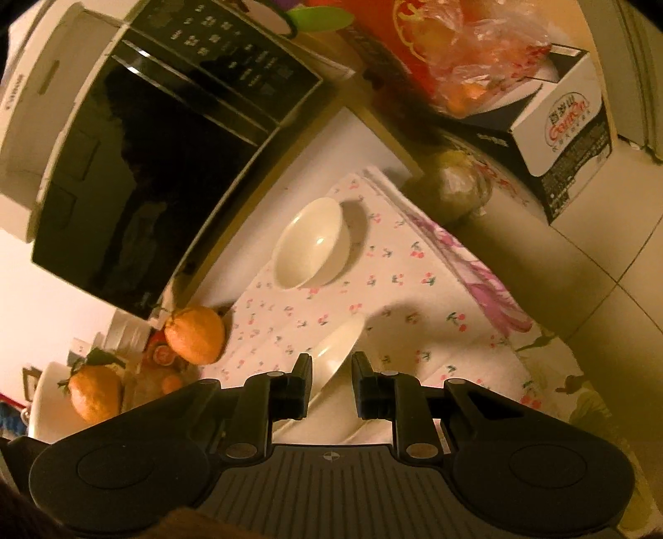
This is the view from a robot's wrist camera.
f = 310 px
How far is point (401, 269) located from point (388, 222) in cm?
Roughly 6.4 centimeters.
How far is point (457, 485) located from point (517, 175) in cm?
Roughly 52.6 centimeters.
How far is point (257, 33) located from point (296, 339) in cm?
Roughly 36.6 centimeters.
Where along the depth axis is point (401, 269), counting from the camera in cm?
Approximately 27.3 centimeters.
